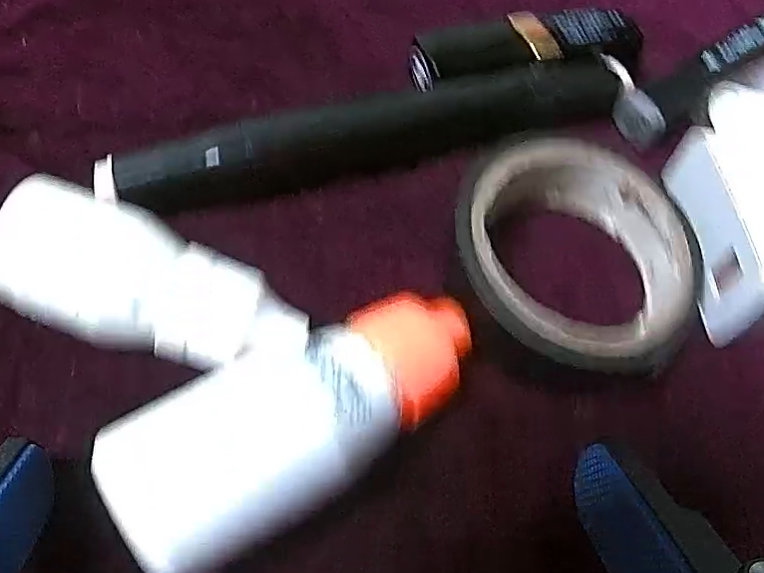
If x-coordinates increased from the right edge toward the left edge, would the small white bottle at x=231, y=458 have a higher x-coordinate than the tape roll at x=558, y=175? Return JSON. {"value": "yes"}
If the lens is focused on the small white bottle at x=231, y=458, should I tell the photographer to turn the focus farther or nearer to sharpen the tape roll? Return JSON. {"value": "farther"}
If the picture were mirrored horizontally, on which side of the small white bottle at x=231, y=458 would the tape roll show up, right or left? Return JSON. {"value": "left"}
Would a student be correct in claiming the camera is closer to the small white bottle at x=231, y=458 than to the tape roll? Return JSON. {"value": "yes"}
